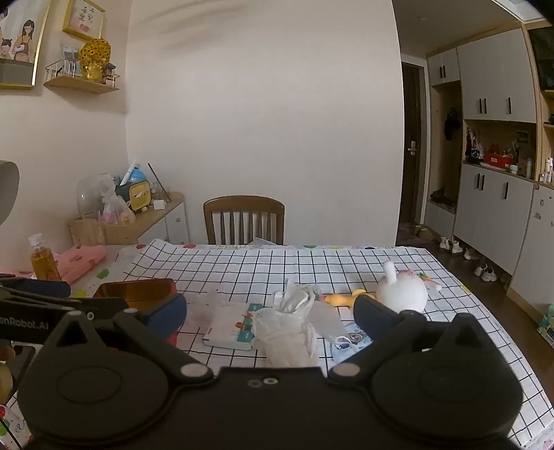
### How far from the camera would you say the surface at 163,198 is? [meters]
1.308 meters

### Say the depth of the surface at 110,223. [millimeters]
852 millimeters

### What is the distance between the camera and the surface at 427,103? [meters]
2.407 meters

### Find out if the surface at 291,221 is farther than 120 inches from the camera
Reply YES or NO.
NO

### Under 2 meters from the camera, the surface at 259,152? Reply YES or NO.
YES

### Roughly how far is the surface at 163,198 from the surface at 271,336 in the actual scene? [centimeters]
116.5 centimeters

